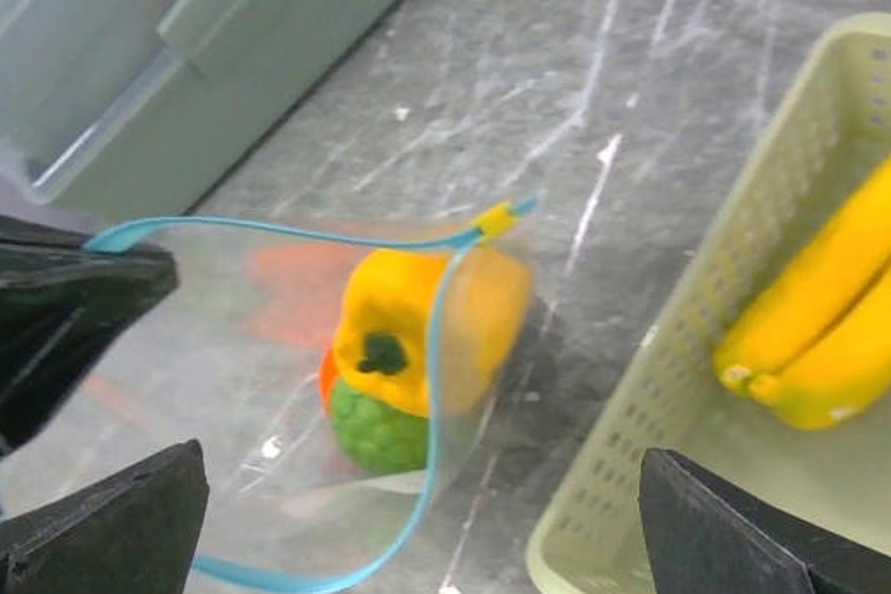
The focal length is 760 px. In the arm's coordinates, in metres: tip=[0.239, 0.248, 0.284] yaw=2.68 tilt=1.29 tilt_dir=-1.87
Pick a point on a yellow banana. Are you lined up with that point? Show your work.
Yellow banana: pixel (858, 358)
Where the gripper would land if it went straight down: (715, 589)
Gap right in the picture ≈ 0.082 m
Gap up in the picture ≈ 0.093 m
Picture right, in the arm's axes = (cos(yaw), sin(yaw)) = (cos(2.68), sin(2.68)) = (-0.895, 0.445)
Picture up, in the arm's axes = (-sin(yaw), cos(yaw)) = (-0.445, -0.895)
Move = gap right · picture right + gap up · picture up = 0.082 · (-0.895, 0.445) + 0.093 · (-0.445, -0.895) = (-0.115, -0.047) m
Target = tip + move = (0.239, 0.248) + (-0.115, -0.047) = (0.124, 0.201) m
Length of the move = √((-0.115)² + (-0.047)²) = 0.124 m
Lined up (within 0.02 m)? 0.124 ≥ 0.02, so no
